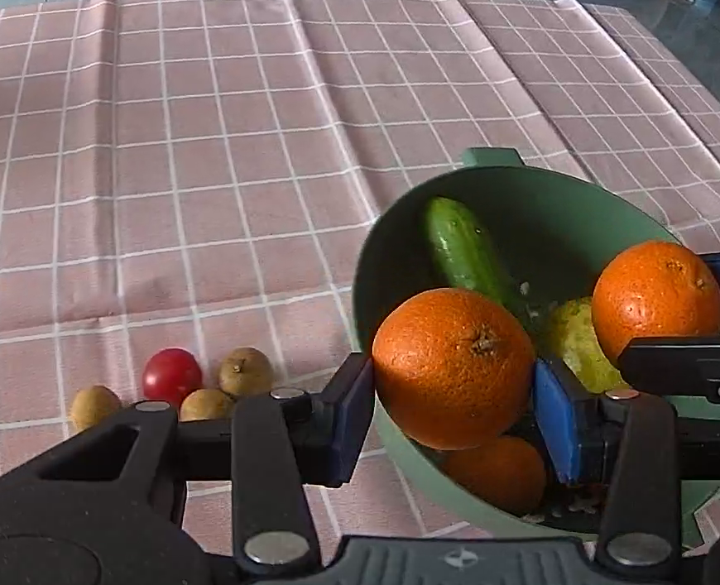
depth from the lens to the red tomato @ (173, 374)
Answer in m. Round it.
Approximately 0.27 m.
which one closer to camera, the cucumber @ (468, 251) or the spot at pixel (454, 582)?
That's the spot at pixel (454, 582).
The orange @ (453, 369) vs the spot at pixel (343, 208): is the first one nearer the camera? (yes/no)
Yes.
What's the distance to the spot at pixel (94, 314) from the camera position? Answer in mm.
Close to 305 mm.
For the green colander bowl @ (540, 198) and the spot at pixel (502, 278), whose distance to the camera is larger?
My answer is the green colander bowl @ (540, 198).
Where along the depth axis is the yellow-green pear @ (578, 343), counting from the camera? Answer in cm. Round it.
Maybe 28 cm.
